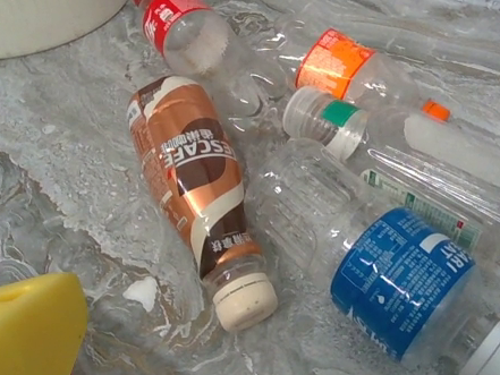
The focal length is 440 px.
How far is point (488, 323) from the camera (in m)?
0.199
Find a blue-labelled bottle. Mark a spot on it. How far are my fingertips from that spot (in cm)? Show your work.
Where the fingertips would meet: at (302, 290), depth ~ 9.3 cm
Blue-labelled bottle: at (395, 275), depth ~ 20.1 cm
Forward = object depth - fingertip depth = 20.1 - 9.3 = 10.8 cm
Right of the fingertips ~ 4.3 cm
Down from the fingertips ~ 3.4 cm
Distance = sqrt(forward**2 + right**2 + down**2) = sqrt(10.8**2 + 4.3**2 + 3.4**2) = 12.1 cm
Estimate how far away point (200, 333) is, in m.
0.244
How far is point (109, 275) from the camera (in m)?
0.269
